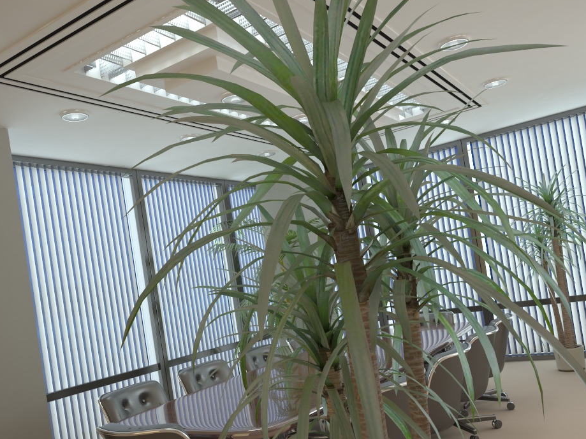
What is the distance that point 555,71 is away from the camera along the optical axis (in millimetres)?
5421

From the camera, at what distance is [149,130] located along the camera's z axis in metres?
5.25

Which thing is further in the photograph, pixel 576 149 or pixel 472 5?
pixel 576 149

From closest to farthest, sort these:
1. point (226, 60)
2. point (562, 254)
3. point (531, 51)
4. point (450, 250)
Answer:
point (450, 250) < point (226, 60) < point (531, 51) < point (562, 254)

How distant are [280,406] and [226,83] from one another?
268cm

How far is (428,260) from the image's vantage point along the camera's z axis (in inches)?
31.5

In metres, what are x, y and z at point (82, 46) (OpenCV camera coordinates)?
(-1.26, -1.02, 3.46)

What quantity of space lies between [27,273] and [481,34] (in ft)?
12.9

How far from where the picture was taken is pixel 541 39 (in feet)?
14.9

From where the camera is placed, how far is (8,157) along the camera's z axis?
457 cm

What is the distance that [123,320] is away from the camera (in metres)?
6.12

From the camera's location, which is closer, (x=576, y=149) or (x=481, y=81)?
(x=481, y=81)

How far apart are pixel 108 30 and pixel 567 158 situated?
19.5ft

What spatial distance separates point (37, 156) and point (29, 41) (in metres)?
2.48

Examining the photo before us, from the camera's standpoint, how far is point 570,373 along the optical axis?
6172 millimetres

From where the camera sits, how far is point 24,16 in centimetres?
304

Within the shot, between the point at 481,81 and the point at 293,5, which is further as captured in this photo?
the point at 481,81

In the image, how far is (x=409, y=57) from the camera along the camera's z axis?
4425 millimetres

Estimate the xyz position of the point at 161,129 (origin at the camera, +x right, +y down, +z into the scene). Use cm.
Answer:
(-121, -82, 528)

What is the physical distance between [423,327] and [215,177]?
3.43 meters

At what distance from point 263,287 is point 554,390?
5758 mm

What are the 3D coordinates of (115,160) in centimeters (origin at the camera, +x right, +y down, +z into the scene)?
(-190, -63, 607)

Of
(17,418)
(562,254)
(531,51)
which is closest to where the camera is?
(17,418)
